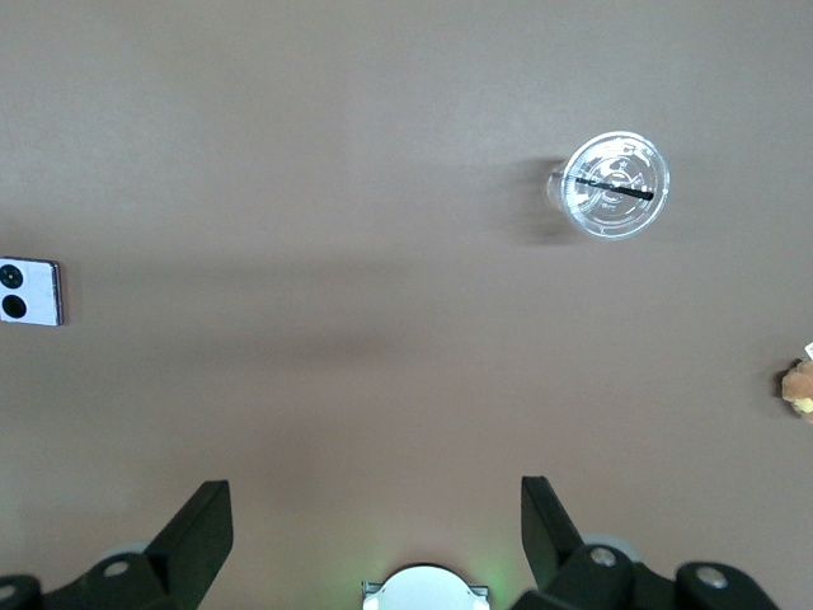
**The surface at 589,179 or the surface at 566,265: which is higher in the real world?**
the surface at 589,179

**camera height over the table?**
60.9 cm

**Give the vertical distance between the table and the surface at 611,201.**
13.3 cm

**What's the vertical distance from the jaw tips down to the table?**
46.4 cm

